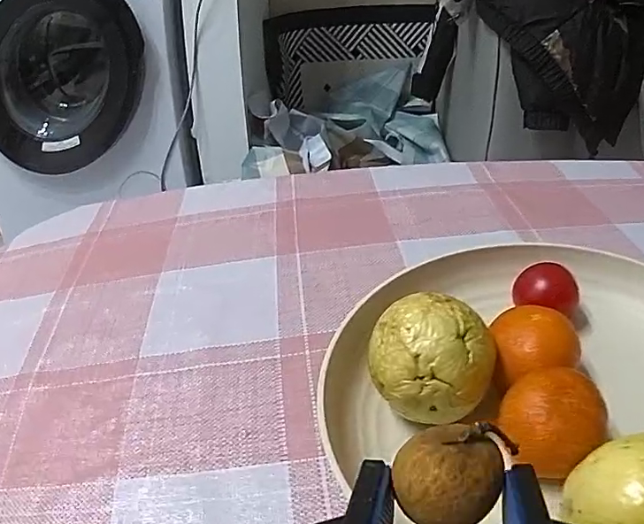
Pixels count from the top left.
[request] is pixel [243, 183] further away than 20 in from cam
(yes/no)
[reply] no
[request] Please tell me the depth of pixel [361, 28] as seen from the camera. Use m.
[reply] 1.555 m
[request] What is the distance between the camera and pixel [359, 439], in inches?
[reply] 7.5 in
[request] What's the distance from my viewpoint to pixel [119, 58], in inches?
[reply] 41.8 in
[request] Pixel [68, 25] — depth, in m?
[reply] 1.175 m
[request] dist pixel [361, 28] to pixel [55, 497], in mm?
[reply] 1595 mm
